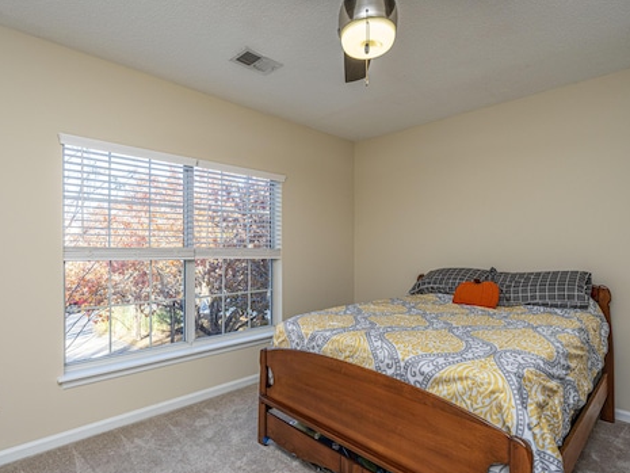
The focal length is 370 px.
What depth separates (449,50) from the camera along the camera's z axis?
2332mm

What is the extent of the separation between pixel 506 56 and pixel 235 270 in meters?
2.51

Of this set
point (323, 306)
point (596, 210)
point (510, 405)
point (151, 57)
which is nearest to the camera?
point (510, 405)

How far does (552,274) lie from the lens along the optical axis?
8.78 ft

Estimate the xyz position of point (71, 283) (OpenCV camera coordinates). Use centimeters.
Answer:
(-158, 31, 227)

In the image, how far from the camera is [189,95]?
2.78 meters

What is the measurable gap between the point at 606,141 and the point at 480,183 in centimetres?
87

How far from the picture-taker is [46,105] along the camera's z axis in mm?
2117

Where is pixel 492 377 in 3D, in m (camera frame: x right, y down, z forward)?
(0.62, 0.50, 1.33)

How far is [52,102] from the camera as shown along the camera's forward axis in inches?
84.2

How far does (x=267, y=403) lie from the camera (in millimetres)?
2111

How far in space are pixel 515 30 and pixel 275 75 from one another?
4.86 feet

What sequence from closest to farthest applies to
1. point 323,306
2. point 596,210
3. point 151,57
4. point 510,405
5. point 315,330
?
1. point 510,405
2. point 315,330
3. point 151,57
4. point 596,210
5. point 323,306

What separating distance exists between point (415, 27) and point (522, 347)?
1737 millimetres

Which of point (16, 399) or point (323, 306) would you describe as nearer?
point (16, 399)

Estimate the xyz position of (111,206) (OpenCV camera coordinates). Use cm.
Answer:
(-137, -20, 238)

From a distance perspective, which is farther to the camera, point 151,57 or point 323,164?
point 323,164

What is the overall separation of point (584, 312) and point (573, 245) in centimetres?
65

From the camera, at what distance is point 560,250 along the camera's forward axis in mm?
2892

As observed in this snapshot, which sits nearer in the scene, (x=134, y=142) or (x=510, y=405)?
(x=510, y=405)

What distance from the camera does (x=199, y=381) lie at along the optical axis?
278 centimetres

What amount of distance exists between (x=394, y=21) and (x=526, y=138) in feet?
6.90

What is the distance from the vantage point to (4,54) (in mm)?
1974
